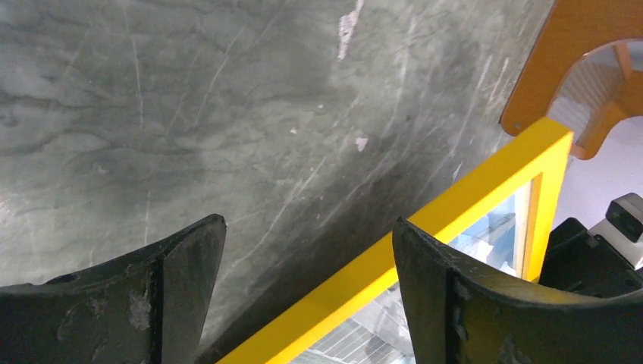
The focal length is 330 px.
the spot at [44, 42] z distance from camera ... 10.8cm
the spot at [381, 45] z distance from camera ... 20.8cm
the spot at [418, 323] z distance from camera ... 10.9cm
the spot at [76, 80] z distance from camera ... 11.8cm
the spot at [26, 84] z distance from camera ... 11.0cm
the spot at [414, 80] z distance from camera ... 24.5cm
